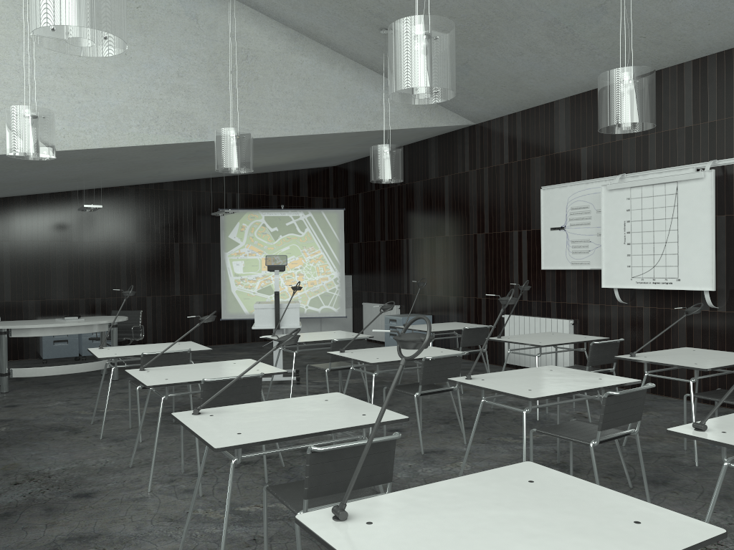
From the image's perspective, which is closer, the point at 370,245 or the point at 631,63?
the point at 631,63

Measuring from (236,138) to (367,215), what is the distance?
5.47m

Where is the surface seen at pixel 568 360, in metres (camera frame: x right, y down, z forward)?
(2.29, 0.98, 7.26)

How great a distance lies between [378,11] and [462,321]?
4325 mm

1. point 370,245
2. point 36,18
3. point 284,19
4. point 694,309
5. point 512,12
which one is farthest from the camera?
point 370,245

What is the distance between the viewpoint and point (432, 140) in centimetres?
950

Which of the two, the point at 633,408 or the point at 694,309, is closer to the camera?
the point at 633,408

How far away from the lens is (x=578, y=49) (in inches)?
249

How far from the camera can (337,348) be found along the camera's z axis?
5.67 m

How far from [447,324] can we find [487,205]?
1.97 metres

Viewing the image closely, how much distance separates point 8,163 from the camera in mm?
6316

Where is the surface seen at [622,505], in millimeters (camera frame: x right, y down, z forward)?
(729, 660, 1815)

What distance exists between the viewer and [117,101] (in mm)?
6286

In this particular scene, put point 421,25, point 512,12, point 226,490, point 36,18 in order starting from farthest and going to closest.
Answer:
1. point 512,12
2. point 226,490
3. point 421,25
4. point 36,18

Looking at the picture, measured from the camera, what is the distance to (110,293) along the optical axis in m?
10.0

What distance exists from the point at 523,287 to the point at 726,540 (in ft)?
9.52

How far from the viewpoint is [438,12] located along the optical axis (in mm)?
6299

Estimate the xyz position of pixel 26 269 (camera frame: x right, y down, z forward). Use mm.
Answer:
(-5031, -80, 9402)

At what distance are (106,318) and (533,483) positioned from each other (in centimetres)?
680

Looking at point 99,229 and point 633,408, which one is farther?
point 99,229

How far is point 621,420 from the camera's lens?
11.0ft

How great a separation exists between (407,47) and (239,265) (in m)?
7.44

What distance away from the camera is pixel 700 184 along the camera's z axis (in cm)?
573
